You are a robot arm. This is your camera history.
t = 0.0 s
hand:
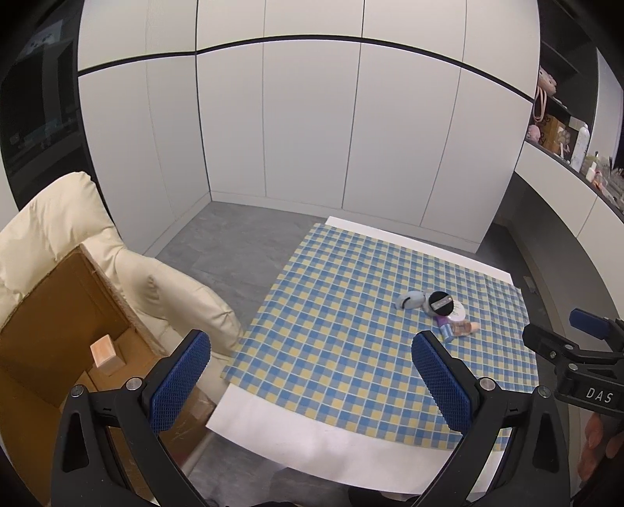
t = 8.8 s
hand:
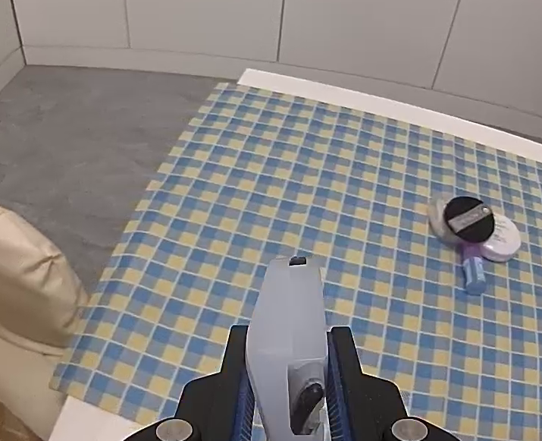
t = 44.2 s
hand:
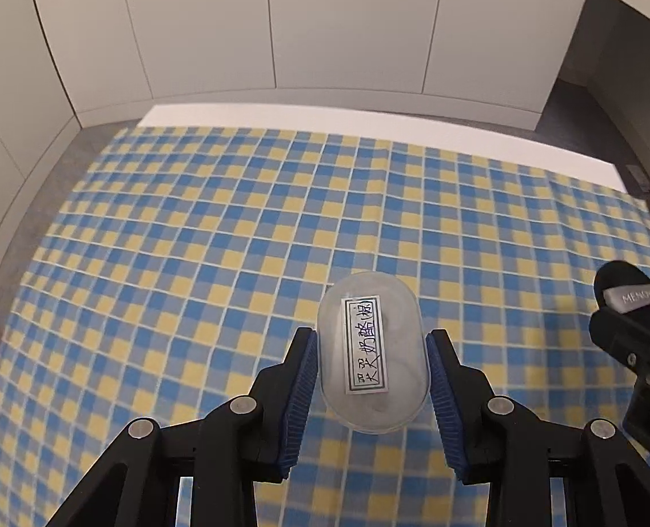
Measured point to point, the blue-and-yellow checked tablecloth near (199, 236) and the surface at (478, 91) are 1048mm apart.
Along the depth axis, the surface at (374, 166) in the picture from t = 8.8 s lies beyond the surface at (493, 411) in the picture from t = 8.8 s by 173mm.
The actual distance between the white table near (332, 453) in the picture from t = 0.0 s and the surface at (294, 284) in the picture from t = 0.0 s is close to 297mm.
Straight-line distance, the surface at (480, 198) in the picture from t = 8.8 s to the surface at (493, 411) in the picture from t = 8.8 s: 240mm.
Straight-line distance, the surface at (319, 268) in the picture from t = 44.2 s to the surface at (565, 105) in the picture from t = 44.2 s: 1540mm.
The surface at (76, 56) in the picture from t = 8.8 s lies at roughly 1382mm from the camera.
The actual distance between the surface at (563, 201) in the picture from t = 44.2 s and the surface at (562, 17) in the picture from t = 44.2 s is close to 897mm.
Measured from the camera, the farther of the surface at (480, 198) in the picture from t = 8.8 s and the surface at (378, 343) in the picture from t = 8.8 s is the surface at (480, 198) in the picture from t = 8.8 s.
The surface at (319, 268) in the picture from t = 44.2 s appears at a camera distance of 228mm.
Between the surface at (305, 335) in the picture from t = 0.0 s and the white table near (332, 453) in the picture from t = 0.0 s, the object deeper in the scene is the surface at (305, 335) in the picture from t = 0.0 s.
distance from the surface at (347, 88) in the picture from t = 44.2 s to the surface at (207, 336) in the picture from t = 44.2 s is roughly 1004mm
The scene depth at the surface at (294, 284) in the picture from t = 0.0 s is 444mm.
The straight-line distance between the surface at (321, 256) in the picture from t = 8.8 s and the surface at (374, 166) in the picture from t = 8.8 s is 139mm.
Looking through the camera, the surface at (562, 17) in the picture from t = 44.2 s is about 651mm away.
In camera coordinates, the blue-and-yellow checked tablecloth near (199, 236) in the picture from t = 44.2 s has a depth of 245mm.
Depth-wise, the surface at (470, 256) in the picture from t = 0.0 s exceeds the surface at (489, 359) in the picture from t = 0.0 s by 930mm.
